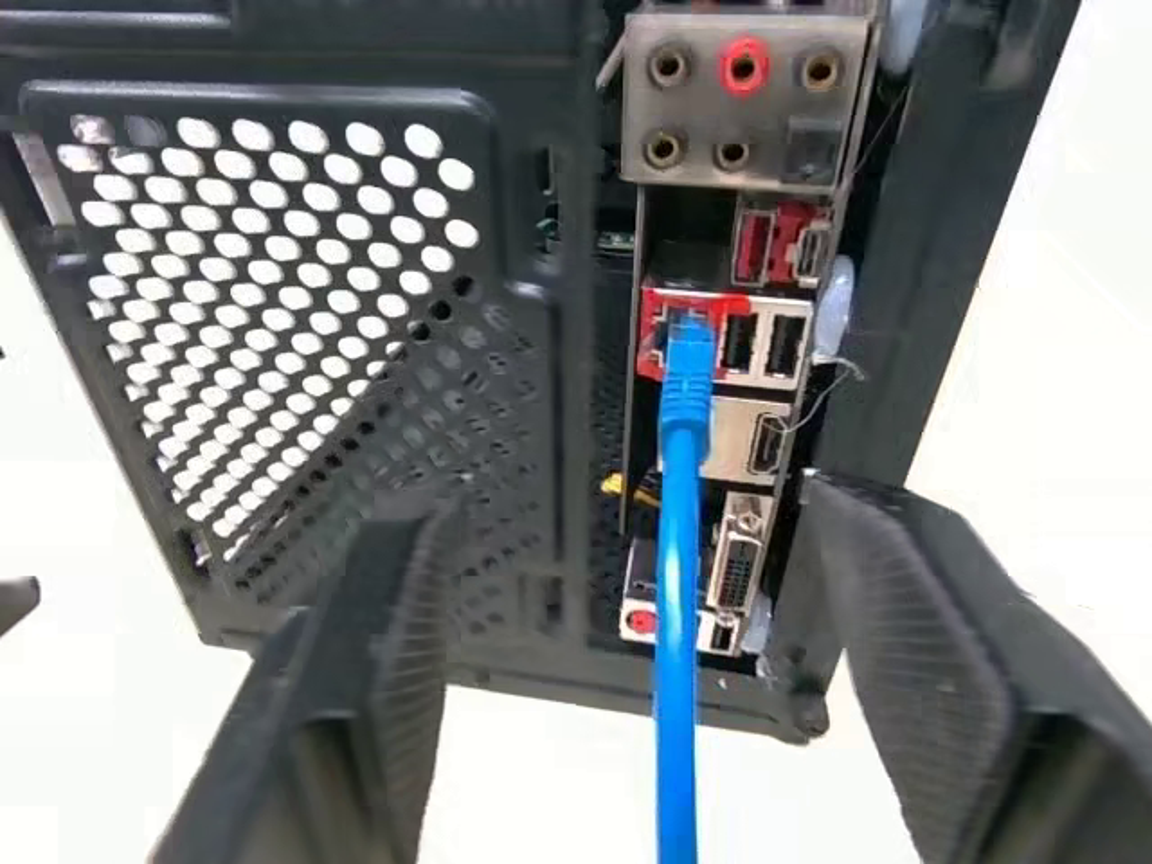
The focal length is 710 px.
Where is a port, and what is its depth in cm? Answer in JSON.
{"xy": [782, 364], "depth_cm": 14.0}
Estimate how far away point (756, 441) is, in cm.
15.2
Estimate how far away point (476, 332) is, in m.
0.15
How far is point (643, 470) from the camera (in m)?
0.16
